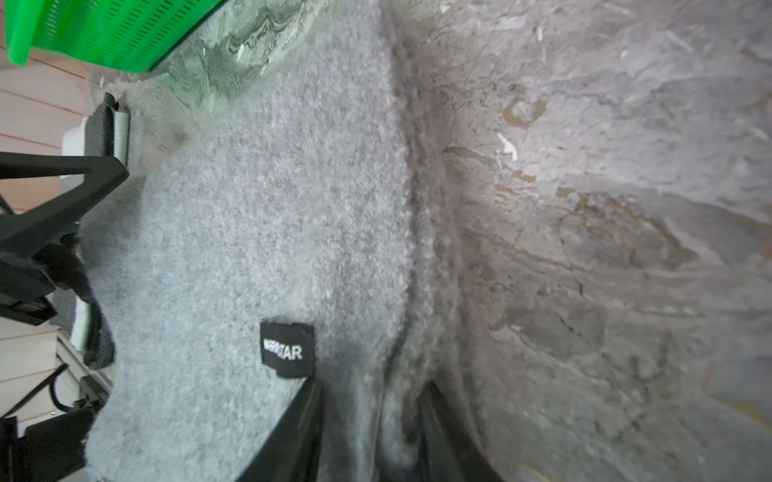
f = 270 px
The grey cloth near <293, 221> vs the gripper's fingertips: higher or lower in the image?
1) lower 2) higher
2)

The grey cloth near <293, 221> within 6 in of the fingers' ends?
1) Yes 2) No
1)

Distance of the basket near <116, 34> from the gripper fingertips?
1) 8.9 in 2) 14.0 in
2)

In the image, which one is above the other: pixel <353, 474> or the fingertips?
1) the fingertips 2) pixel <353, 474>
1)

